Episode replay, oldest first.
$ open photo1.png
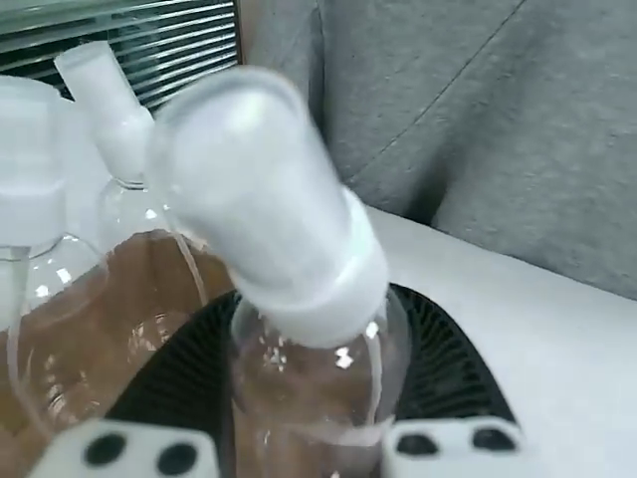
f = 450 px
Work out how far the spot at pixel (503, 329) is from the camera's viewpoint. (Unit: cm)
26.8

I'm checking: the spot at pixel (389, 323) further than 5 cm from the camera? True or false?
true

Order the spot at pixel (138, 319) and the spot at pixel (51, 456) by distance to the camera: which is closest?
spot at pixel (51, 456)

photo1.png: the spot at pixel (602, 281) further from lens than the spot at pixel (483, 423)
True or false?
true

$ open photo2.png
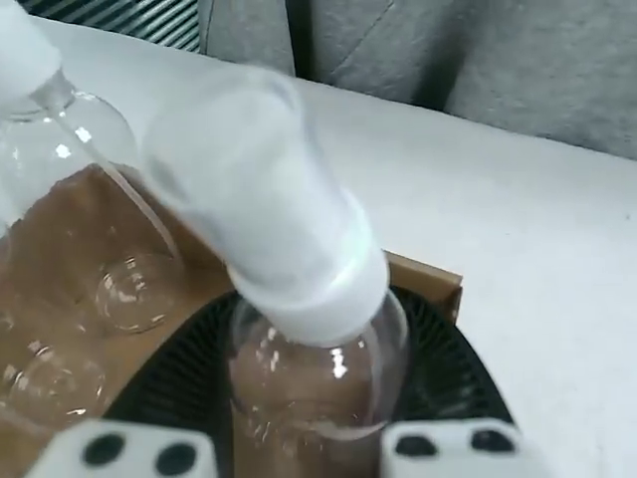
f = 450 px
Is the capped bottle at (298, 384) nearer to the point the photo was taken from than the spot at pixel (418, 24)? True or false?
true

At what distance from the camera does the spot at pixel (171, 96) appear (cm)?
27.8

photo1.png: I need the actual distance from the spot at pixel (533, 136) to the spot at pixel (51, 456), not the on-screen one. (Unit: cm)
27.6

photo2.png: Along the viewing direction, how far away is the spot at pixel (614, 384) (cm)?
17.3

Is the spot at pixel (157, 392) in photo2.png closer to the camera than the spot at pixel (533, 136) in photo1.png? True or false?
true

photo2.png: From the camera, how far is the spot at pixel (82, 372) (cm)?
16.7

